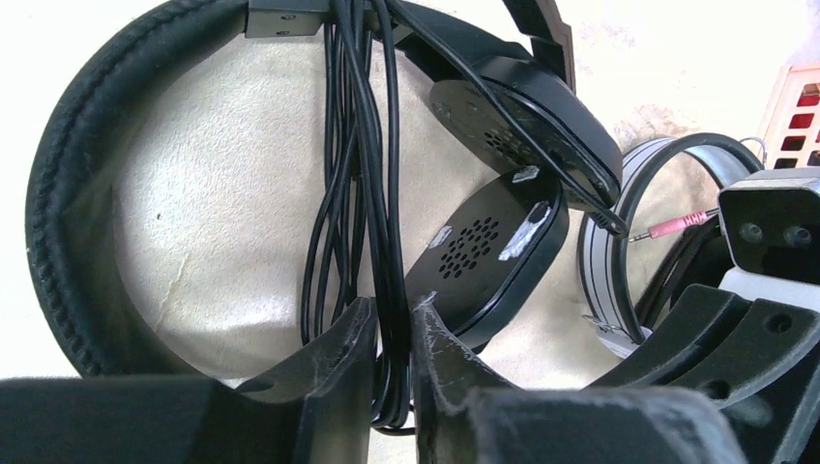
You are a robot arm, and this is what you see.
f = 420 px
Left or right: where is the large black over-ear headphones at column 109, row 343 relative to the jaws?
Answer:
left
